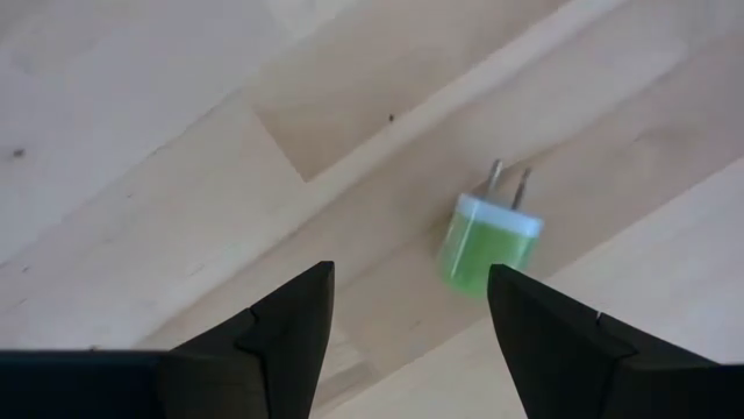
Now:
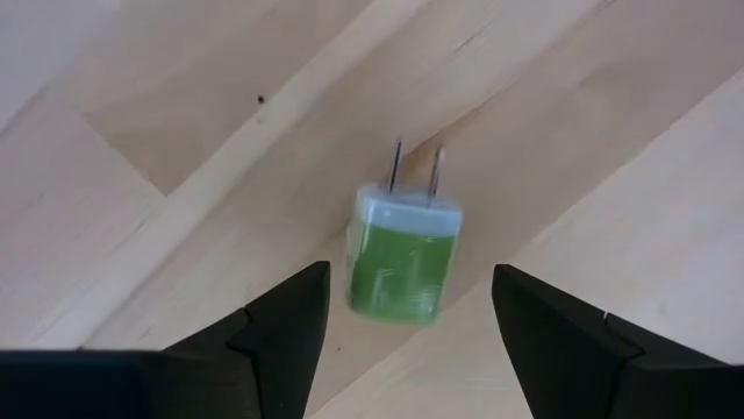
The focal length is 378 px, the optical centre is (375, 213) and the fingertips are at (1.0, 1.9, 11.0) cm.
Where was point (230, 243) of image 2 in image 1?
[349, 224]
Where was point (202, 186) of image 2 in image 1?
[336, 178]
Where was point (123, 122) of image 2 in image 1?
[285, 122]
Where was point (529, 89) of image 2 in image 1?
[601, 133]
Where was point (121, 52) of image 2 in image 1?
[294, 70]
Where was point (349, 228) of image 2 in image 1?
[451, 222]
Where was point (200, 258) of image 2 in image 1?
[323, 234]
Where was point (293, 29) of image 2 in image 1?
[425, 68]
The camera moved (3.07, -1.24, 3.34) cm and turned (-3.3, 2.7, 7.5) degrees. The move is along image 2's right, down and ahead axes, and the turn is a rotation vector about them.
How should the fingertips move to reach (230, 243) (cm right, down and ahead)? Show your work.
Match in image 1: (349, 224)
Lens distortion: small
With the camera's turn undone = (349, 224) rotated by (3.3, -2.7, -7.5) degrees = (331, 207)
Disparity in x = 331 − 230 = 101 px
Pixels from centre = 331 − 375 = -44 px
Depth = (focal length × move right − pixels from centre × move ahead) ÷ disparity = (378 × 3.07 − (-44) × 3.34) ÷ 101 = (1160.46 − (-146.96)) ÷ 101 = 1307.42 ÷ 101 = 12.9 cm
Right of the camera = (x − centre x) × depth ÷ focal length = (230 − 375) × 12.9 ÷ 378 = -4.9 cm
Down from the camera = (y − centre y) × depth ÷ focal length = (243 − 213) × 12.9 ÷ 378 = 1.0 cm
Offset = (right, down, depth) − fingertips = (-4.9, 1.0, 12.9) − (1.0, 1.9, 11.0) = (-5.9, -0.9, 1.9) cm
If I closed now, would that point be between the fingertips? no
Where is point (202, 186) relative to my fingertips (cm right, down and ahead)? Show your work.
Match in image 1: (336, 178)
Lens distortion: small
With the camera's turn undone = (336, 178) rotated by (3.3, -2.7, -7.5) degrees = (312, 162)
Disparity in x = 312 − 202 = 110 px
Pixels from centre = 312 − 375 = -63 px
Depth = (focal length × move right − pixels from centre × move ahead) ÷ disparity = (378 × 3.07 − (-63) × 3.34) ÷ 110 = (1160.46 − (-210.42)) ÷ 110 = 1370.88 ÷ 110 = 12.5 cm
Right of the camera = (x − centre x) × depth ÷ focal length = (202 − 375) × 12.5 ÷ 378 = -5.7 cm
Down from the camera = (y − centre y) × depth ÷ focal length = (186 − 213) × 12.5 ÷ 378 = -0.9 cm
Offset = (right, down, depth) − fingertips = (-5.7, -0.9, 12.5) − (1.0, 1.9, 11.0) = (-6.7, -2.8, 1.5) cm
If I closed now, would that point be between the fingertips? no
